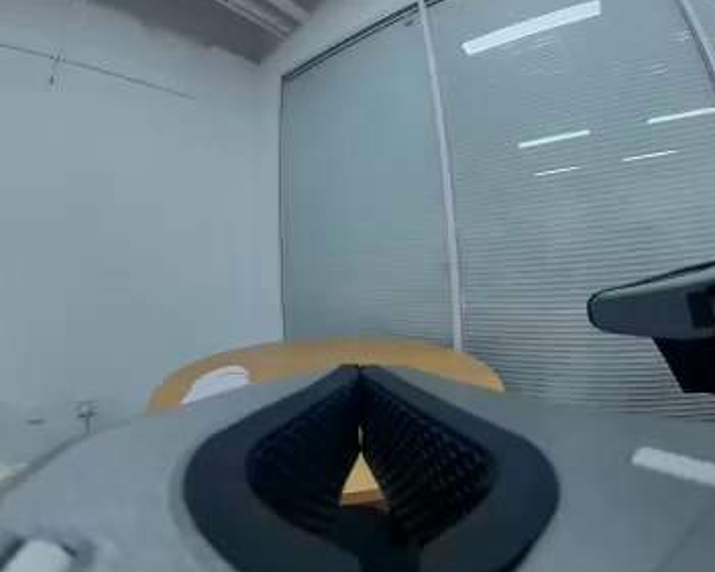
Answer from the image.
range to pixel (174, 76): 150.0 cm
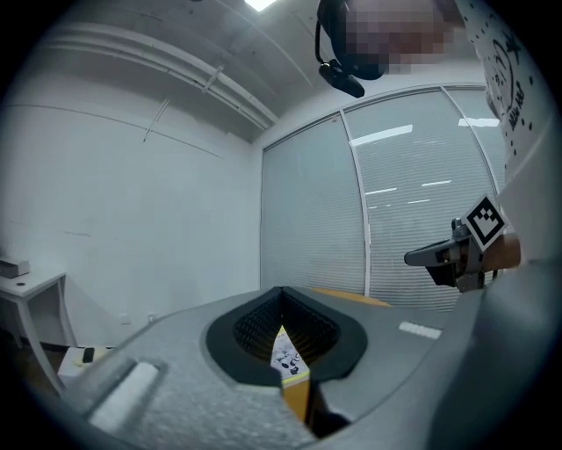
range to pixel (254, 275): 150.5 cm
